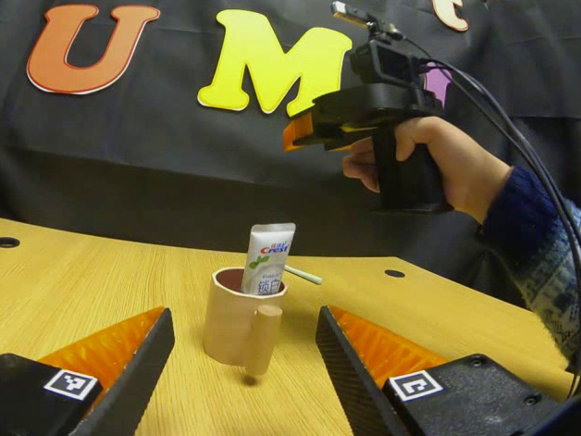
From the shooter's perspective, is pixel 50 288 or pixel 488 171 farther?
pixel 50 288

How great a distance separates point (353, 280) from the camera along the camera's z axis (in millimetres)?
575

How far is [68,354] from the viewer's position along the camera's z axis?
8.2cm

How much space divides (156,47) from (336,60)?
0.41m

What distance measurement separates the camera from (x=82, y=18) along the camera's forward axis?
1.275 feet

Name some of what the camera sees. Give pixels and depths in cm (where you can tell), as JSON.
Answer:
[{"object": "blue patterned sleeve", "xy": [533, 225]}, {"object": "white toothpaste tube", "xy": [268, 258], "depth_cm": 23.6}, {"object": "thin white toothbrush", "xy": [302, 274]}, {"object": "wooden desktop", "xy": [33, 290], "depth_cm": 24.8}, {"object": "tan cup", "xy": [238, 323], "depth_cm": 24.0}]

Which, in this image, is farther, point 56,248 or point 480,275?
point 480,275

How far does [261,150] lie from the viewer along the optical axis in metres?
0.59

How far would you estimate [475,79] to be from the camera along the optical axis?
735 mm

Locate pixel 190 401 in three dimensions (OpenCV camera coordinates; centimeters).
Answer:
(-7.2, 16.9, 18.4)

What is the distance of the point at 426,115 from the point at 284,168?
0.41 metres

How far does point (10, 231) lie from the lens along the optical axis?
1.208ft

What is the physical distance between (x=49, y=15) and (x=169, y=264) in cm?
72.0

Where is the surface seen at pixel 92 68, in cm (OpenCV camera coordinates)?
(-40.1, -34.9, 43.3)

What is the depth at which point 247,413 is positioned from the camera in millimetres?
186

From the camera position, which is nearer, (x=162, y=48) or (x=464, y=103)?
(x=162, y=48)

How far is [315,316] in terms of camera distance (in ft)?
1.28

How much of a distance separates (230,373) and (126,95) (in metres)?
0.57
